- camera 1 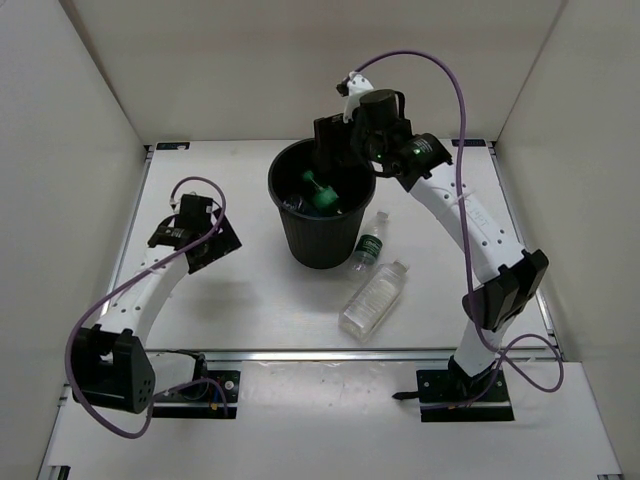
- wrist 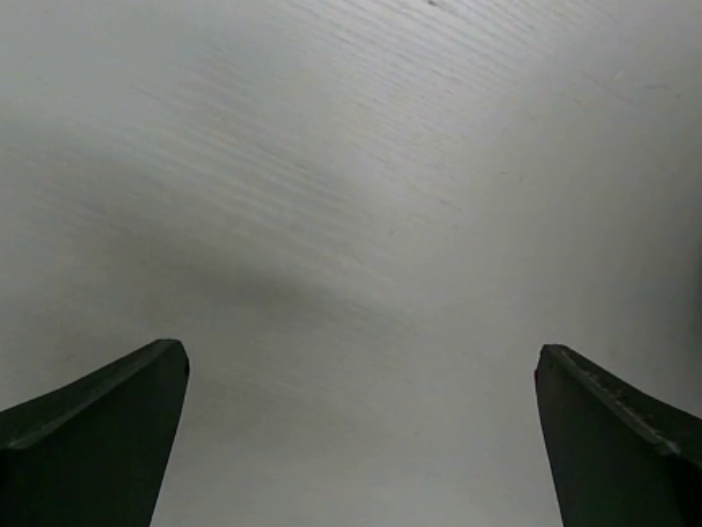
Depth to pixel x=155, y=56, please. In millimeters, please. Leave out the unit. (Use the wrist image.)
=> 223
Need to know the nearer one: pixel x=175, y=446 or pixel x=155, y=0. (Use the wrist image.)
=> pixel x=155, y=0
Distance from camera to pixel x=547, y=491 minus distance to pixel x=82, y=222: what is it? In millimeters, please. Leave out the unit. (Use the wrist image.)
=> 71
